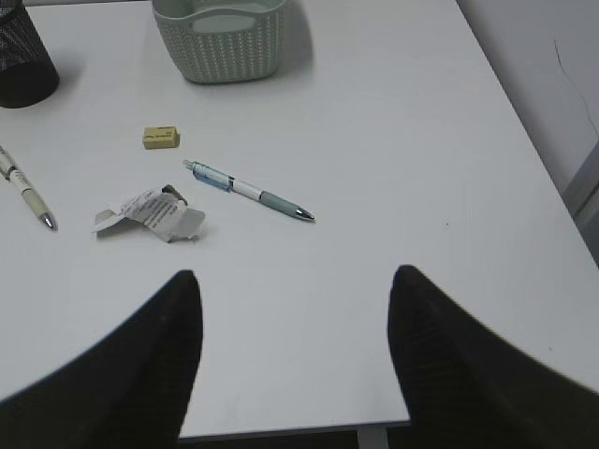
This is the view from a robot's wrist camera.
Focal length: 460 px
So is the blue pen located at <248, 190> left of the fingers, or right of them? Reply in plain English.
Relative to the gripper, the blue pen located at <248, 190> is on the left.
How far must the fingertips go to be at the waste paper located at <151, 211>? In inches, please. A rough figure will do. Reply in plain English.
Distance from the fingertips to the waste paper located at <151, 211>: 12 inches.
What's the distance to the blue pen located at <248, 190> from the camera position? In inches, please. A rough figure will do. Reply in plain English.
Seen from the camera, the blue pen located at <248, 190> lies at a depth of 17 inches.
